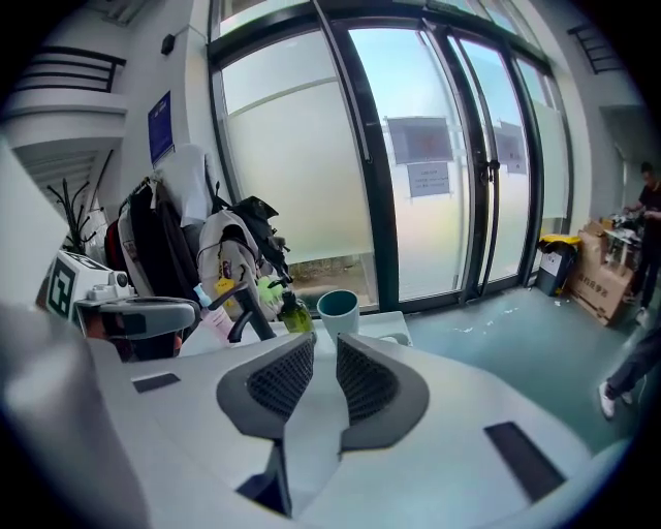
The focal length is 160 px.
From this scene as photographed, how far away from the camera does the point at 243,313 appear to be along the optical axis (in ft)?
1.03

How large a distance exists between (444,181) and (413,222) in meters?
0.37

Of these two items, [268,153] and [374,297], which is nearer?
[268,153]

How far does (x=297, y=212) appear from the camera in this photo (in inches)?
41.85

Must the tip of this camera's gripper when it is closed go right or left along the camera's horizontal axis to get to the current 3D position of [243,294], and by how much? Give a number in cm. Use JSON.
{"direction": "left", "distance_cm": 18.1}

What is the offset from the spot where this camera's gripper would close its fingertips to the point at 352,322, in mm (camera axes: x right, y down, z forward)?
(53, 68, 169)

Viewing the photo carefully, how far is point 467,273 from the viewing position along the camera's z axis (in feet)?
3.35

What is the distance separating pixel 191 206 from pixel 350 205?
0.90 meters

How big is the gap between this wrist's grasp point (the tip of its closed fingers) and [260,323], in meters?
0.31

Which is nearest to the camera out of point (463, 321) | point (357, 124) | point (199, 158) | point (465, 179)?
point (199, 158)

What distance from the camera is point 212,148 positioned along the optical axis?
765mm

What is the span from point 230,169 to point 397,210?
120.3cm

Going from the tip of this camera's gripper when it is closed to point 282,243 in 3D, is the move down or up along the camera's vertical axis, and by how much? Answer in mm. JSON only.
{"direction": "up", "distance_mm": 141}

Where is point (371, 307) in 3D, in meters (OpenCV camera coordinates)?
(0.385, 0.441, 1.327)

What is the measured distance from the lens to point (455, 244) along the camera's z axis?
1022 millimetres

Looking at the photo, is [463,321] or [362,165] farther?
[463,321]

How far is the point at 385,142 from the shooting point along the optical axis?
80.1 centimetres

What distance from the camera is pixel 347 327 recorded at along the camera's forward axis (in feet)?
0.91

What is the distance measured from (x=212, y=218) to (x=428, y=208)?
1274mm

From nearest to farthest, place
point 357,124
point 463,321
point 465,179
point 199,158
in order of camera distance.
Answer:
1. point 199,158
2. point 357,124
3. point 465,179
4. point 463,321

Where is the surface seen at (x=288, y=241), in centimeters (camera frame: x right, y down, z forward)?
(-30.0, -12.8, 115.2)

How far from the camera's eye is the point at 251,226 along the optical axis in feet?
2.22

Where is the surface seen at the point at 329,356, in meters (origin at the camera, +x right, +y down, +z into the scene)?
(0.004, 0.217, 0.307)

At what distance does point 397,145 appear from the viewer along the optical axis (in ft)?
2.63

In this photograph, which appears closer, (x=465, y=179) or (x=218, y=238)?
(x=218, y=238)

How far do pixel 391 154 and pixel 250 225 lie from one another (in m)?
0.93

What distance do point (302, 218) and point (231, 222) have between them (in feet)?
1.83
